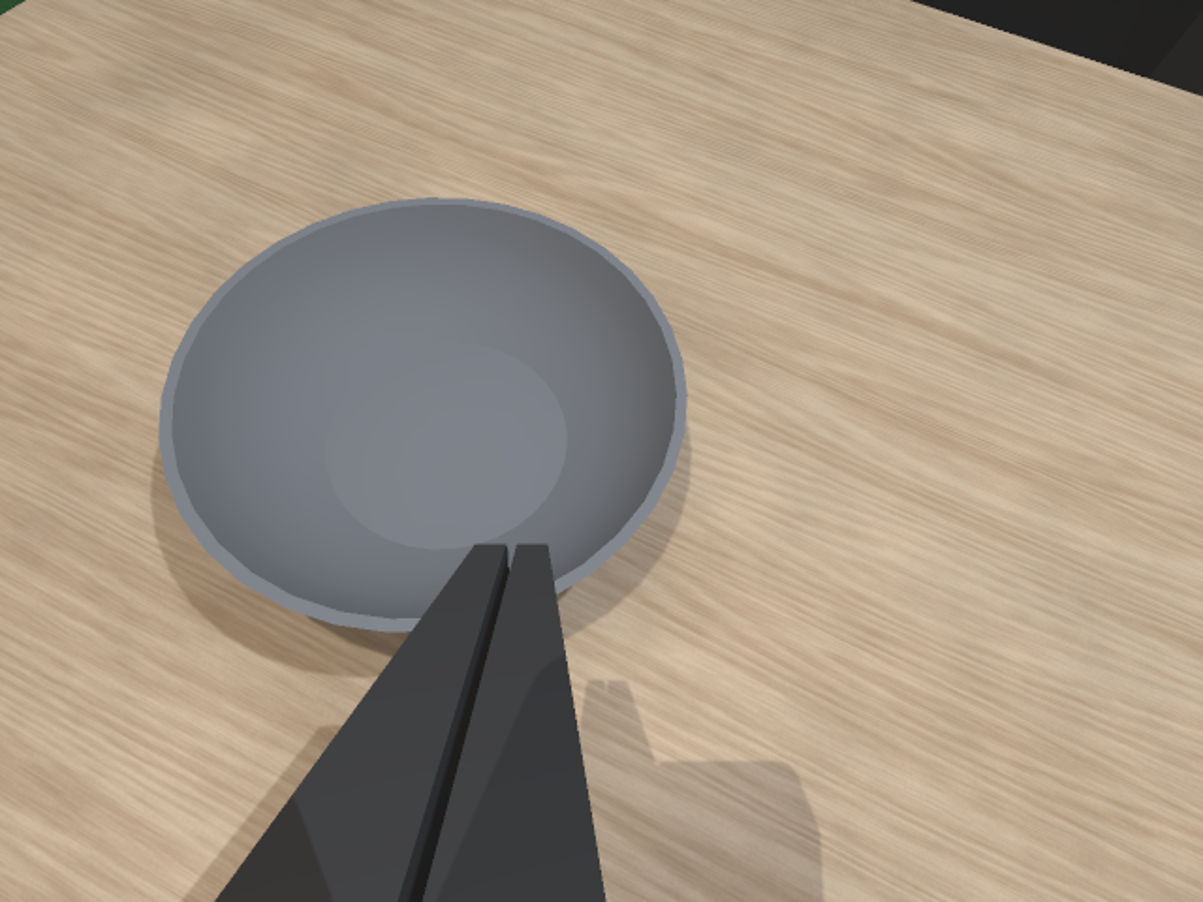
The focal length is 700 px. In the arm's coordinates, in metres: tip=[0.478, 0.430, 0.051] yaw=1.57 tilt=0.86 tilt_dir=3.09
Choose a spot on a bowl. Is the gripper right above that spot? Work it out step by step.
Bowl: pixel (420, 406)
Going straight down, the gripper lands at: (526, 706)
Error right in the image ≈ -0.036 m
Error up in the image ≈ 0.088 m
Image right, in the arm's axes = (cos(yaw), sin(yaw)) = (cos(1.57), sin(1.57)) = (0.001, 1.000)
Image up, in the arm's axes = (-sin(yaw), cos(yaw)) = (-1.000, 0.001)
Move = error right × image right + error up × image up = -0.036 × (0.001, 1.000) + 0.088 × (-1.000, 0.001) = (-0.088, -0.036) m
Target = tip + move = (0.478, 0.430) + (-0.088, -0.036) = (0.390, 0.394) m
Distance to move = √((-0.088)² + (-0.036)²) = 0.095 m
Lined up (within 0.02 m)? 0.095 ≥ 0.02, so no
